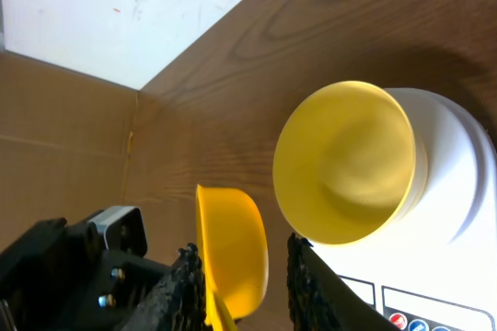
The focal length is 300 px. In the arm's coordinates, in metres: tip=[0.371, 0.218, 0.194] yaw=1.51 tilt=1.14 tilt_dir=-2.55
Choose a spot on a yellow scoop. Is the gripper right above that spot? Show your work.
Yellow scoop: at (232, 245)
Spot straight below the gripper: (453, 278)
Offset right in the image ≈ -0.029 m
Offset up in the image ≈ 0.013 m
Image right, in the arm's axes = (cos(yaw), sin(yaw)) = (cos(1.51), sin(1.51)) = (0.061, 0.998)
Image up, in the arm's axes = (-sin(yaw), cos(yaw)) = (-0.998, 0.061)
Move = offset right · image right + offset up · image up = -0.029 · (0.061, 0.998) + 0.013 · (-0.998, 0.061) = (-0.015, -0.028) m
New position = tip + move = (0.371, 0.218) + (-0.015, -0.028) = (0.356, 0.190) m
Length of the move = √((-0.015)² + (-0.028)²) = 0.032 m
Lined up (within 0.02 m)? 0.032 ≥ 0.02, so no
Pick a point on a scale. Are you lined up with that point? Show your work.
Scale: at (424, 270)
Spot straight below the gripper: (453, 278)
Offset right in the image ≈ -0.016 m
Offset up in the image ≈ 0.005 m
Image right, in the arm's axes = (cos(yaw), sin(yaw)) = (cos(1.51), sin(1.51)) = (0.061, 0.998)
Image up, in the arm's axes = (-sin(yaw), cos(yaw)) = (-0.998, 0.061)
Move = offset right · image right + offset up · image up = -0.016 · (0.061, 0.998) + 0.005 · (-0.998, 0.061) = (-0.006, -0.016) m
New position = tip + move = (0.371, 0.218) + (-0.006, -0.016) = (0.365, 0.202) m
Length of the move = √((-0.006)² + (-0.016)²) = 0.017 m
Lined up (within 0.02 m)? 0.017 < 0.02, so yes
